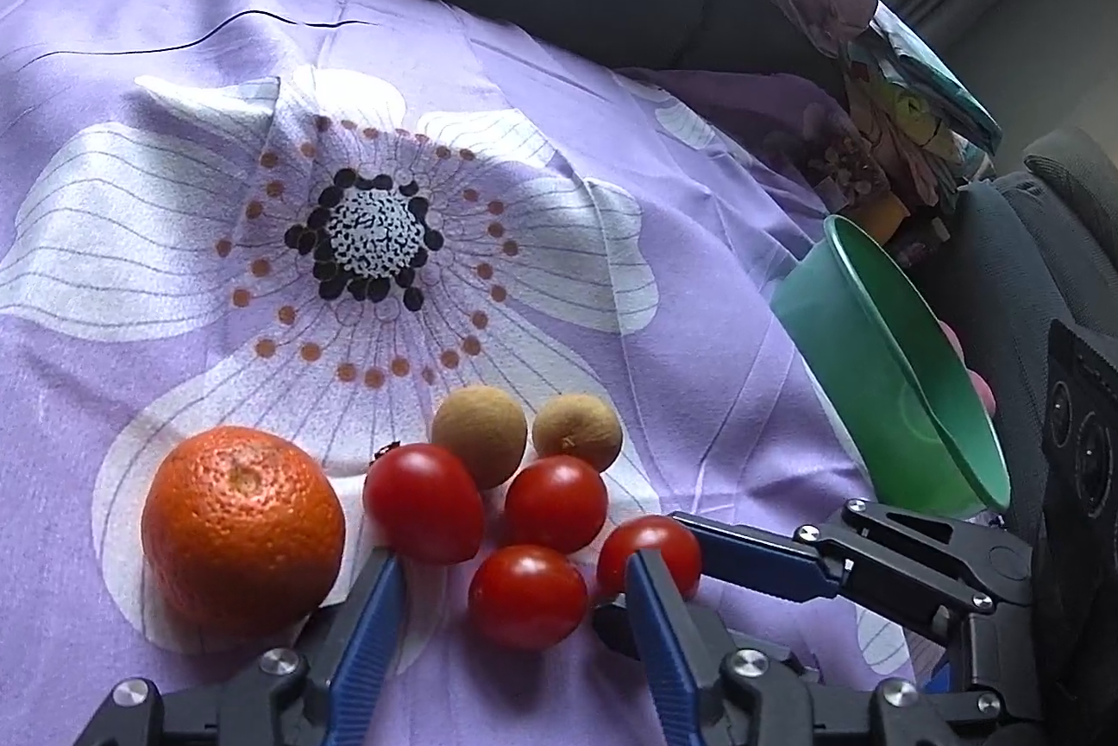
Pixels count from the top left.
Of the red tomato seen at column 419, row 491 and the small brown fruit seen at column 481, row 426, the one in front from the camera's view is the red tomato.
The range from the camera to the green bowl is 20 centimeters.
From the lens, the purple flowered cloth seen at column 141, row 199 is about 11 centimeters away.
